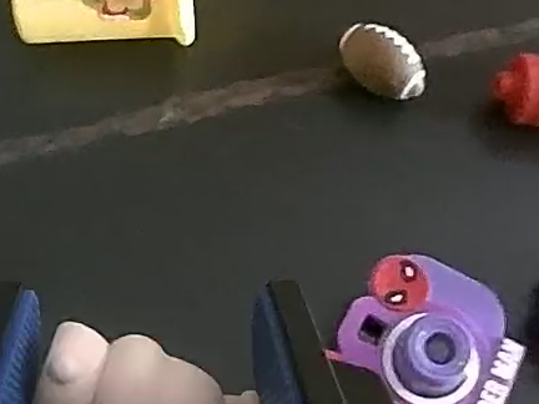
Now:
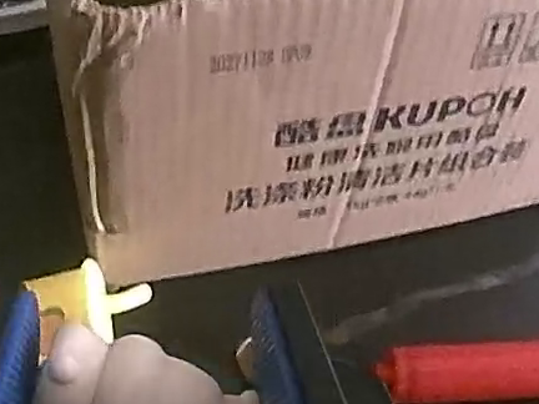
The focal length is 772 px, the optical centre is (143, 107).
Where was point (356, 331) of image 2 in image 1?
[470, 46]
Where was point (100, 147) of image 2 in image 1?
out of view
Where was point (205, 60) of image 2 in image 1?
out of view
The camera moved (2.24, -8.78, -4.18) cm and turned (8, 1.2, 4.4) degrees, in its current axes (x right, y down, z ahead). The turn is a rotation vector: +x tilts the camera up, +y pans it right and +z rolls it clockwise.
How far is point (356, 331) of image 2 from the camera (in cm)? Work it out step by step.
Match in image 1: (470, 46)
Lens distortion: too large to triangulate
Estimated depth: about 30.7 cm
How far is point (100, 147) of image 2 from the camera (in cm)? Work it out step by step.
Match in image 1: out of view, so can't triangulate
Estimated depth: about 25.8 cm
